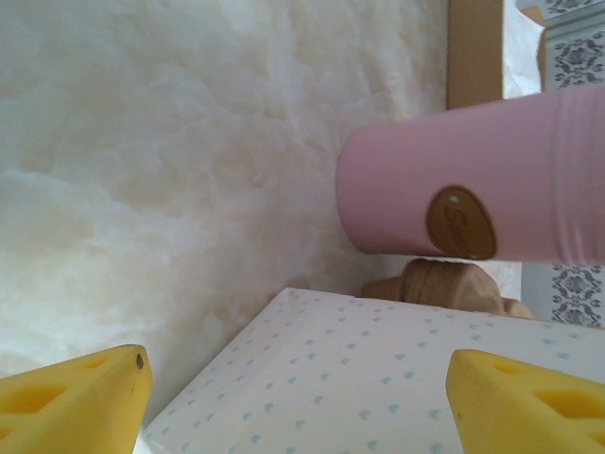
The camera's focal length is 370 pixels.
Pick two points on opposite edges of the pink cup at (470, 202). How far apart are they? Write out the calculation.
Physical size ≈ 9.4 cm
Edge pixels: (470, 107), (470, 258)
Apparent size = 258 - 107 = 151 px
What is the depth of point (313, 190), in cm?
25.5
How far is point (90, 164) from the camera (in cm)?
15.4
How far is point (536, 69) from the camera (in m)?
0.522
